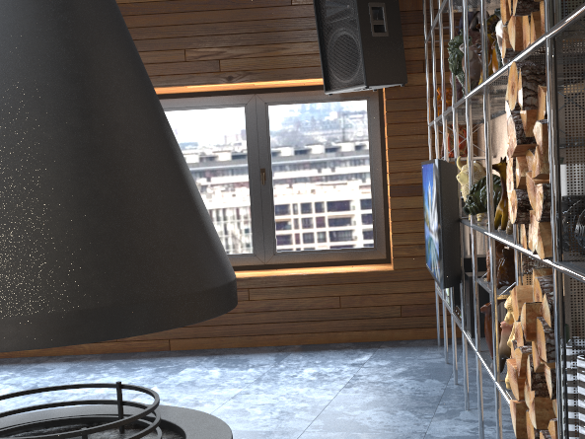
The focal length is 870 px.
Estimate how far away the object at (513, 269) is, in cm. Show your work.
Edge pixels: (502, 244), (502, 289)
Actual span: about 18.1 cm
Apparent span = 289 - 244 = 45 px
Depth = focal length * actual span / apparent span = 870 * 18.1 / 45 = 349.9 cm
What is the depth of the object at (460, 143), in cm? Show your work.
Edge pixels: (451, 124), (452, 158)
Actual span: about 21.7 cm
Apparent span = sqrt((452 - 451)^2 + (158 - 124)^2) = 34 px
Depth = focal length * actual span / apparent span = 870 * 21.7 / 34 = 555.3 cm
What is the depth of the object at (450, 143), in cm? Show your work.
Edge pixels: (450, 124), (450, 158)
Actual span: about 22.5 cm
Apparent span = 158 - 124 = 34 px
Depth = focal length * actual span / apparent span = 870 * 22.5 / 34 = 575.7 cm
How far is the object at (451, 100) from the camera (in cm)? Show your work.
Edge pixels: (439, 84), (439, 116)
Actual span: about 20.3 cm
Apparent span = 116 - 84 = 32 px
Depth = focal length * actual span / apparent span = 870 * 20.3 / 32 = 551.9 cm
